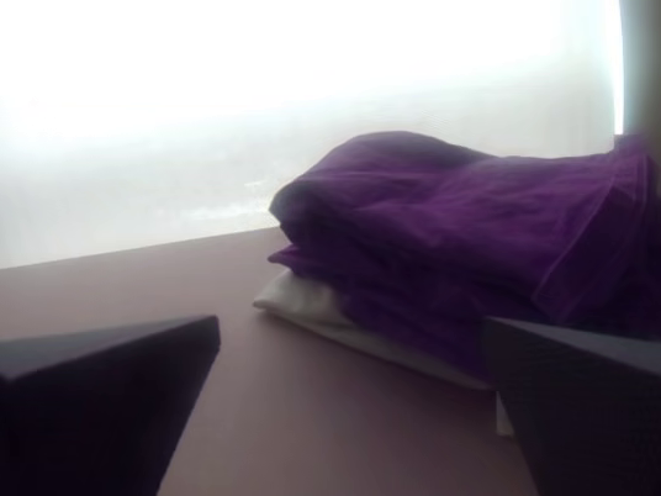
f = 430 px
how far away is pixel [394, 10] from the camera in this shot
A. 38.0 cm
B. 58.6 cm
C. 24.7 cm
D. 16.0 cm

B

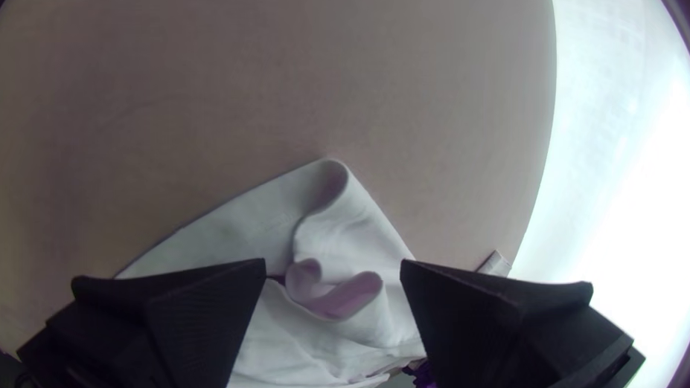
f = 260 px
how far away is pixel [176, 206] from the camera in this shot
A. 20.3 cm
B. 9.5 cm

B

